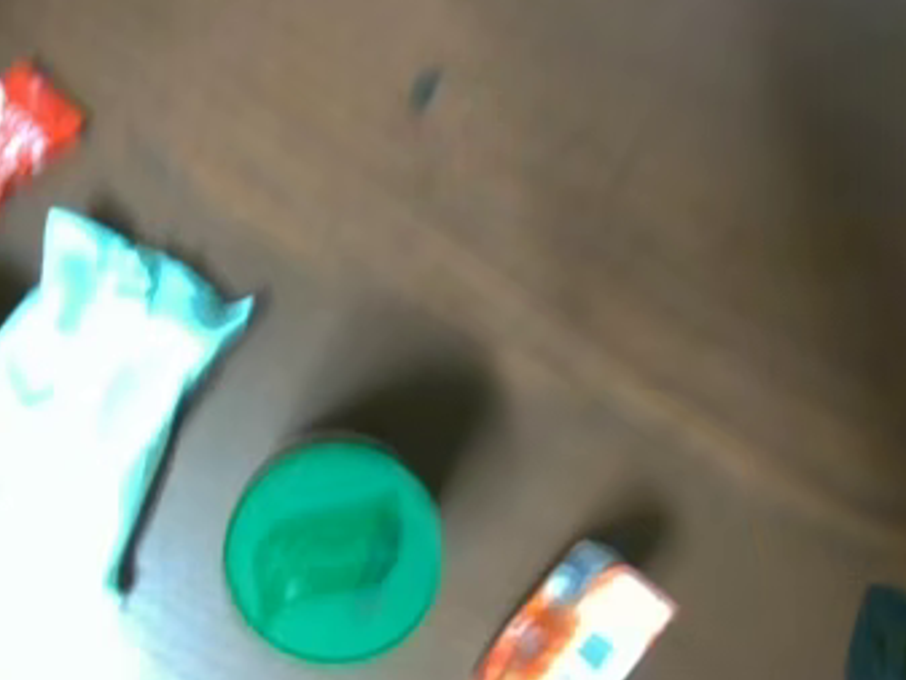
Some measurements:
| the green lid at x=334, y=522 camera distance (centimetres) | 25.7 |
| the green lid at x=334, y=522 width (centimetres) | 6.3 |
